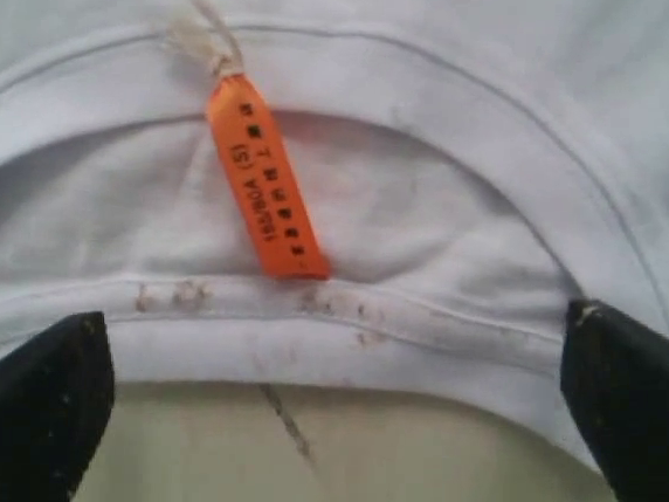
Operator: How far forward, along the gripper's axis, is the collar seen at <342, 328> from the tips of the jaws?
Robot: Still 2.6 cm.
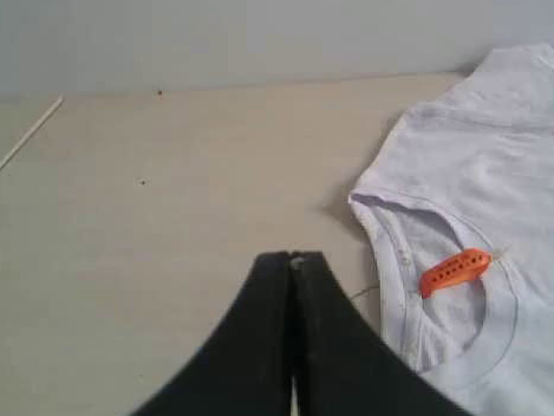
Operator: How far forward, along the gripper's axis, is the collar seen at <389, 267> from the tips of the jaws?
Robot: Still 25.2 cm.
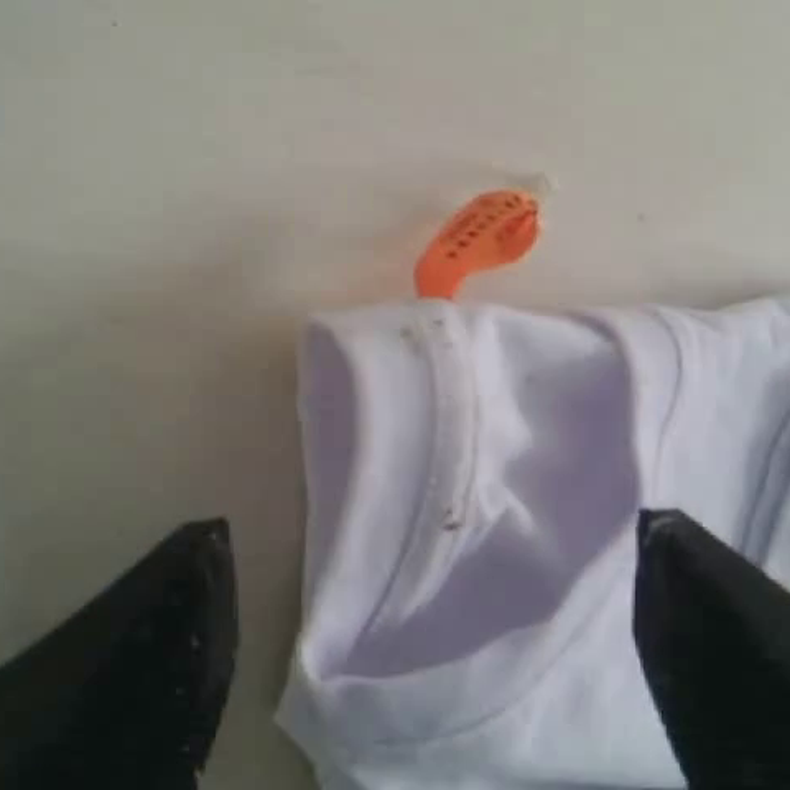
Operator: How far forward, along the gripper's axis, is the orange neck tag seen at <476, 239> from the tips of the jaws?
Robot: Still 8.0 cm.
